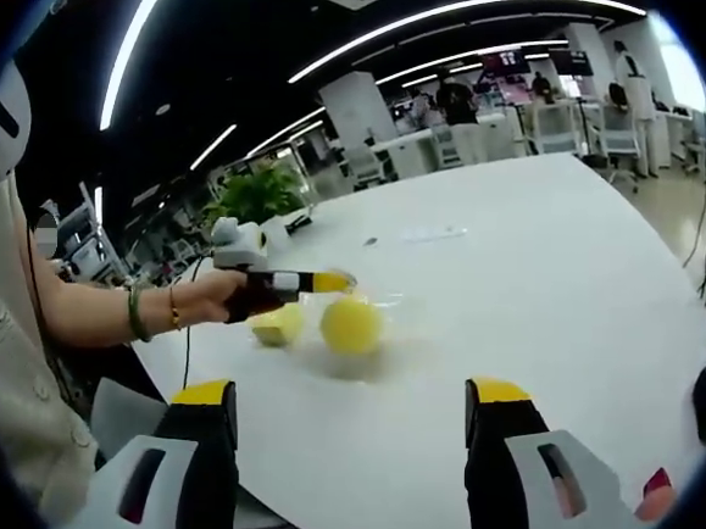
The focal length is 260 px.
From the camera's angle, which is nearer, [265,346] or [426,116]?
[265,346]

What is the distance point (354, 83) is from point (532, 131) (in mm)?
4500

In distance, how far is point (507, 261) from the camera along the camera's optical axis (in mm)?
381

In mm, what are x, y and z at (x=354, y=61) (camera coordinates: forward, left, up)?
(4363, -44, 4452)

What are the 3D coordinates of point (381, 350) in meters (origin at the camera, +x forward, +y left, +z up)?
(0.346, -0.039, -0.120)

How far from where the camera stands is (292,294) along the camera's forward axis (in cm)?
32.8

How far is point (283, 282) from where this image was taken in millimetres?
315

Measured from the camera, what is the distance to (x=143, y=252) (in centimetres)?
441.2

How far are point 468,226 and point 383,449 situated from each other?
482mm

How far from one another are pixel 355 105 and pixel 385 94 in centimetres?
81.6

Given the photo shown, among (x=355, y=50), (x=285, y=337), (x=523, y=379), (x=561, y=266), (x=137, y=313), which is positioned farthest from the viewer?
(x=355, y=50)

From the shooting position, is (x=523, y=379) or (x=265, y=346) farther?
(x=265, y=346)

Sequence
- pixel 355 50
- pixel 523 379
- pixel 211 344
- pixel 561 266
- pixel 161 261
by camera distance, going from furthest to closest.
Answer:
pixel 161 261
pixel 355 50
pixel 211 344
pixel 561 266
pixel 523 379

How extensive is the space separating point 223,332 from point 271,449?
0.402 m

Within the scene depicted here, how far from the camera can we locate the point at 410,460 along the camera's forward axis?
19.5cm

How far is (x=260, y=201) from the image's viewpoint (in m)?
0.852

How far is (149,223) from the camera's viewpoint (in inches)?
173.73

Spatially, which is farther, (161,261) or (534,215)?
(161,261)

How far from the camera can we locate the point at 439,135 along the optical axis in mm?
2732

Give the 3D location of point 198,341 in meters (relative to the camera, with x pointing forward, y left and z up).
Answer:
(0.596, 0.426, -0.211)

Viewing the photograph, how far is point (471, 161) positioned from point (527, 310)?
274.1cm

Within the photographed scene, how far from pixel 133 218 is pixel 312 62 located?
493.8 centimetres

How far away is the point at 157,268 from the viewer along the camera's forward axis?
4616mm
